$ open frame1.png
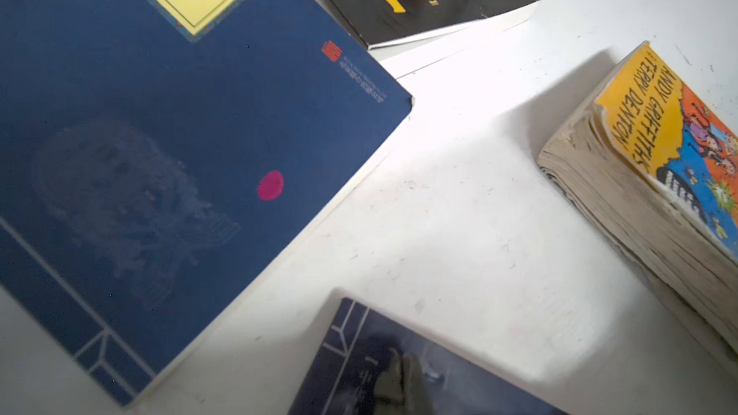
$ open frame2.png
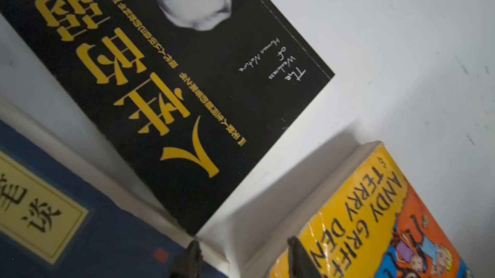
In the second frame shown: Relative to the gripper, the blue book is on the left.
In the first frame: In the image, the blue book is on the left.
